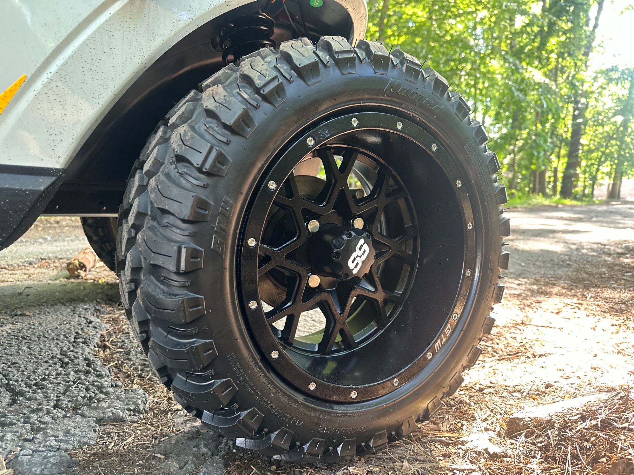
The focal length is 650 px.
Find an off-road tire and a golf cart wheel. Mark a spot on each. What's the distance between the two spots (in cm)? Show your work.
Off-road tire: at (209, 242), depth ≈ 80.5 cm
Golf cart wheel: at (314, 249), depth ≈ 97.9 cm
Offset across the image ≈ 13.0 cm
Depth offset = 97.9 − 80.5 = 17.4 cm
Distance = √(offset across the image² + depth offset²) = √(13.0² + 17.4²) = 21.7 cm
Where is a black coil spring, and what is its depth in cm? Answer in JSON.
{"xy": [246, 36], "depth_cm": 103.0}
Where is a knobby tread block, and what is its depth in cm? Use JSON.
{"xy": [199, 151], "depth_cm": 80.6}
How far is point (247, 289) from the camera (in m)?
0.846
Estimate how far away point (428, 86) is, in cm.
97.9
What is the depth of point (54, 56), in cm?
77.8
